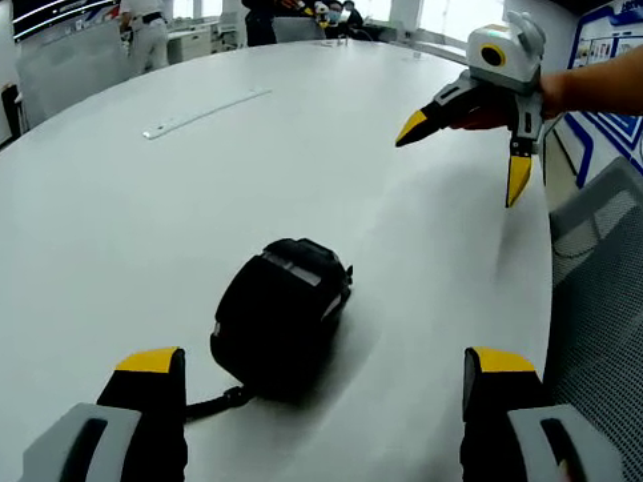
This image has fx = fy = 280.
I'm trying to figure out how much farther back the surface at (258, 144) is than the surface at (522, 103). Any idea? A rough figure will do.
17cm
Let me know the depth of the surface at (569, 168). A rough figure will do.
204cm
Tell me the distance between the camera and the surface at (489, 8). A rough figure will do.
305cm
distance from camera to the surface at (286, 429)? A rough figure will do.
15cm
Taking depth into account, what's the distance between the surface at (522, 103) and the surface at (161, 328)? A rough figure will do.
39cm
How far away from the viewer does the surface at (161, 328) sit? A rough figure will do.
18cm
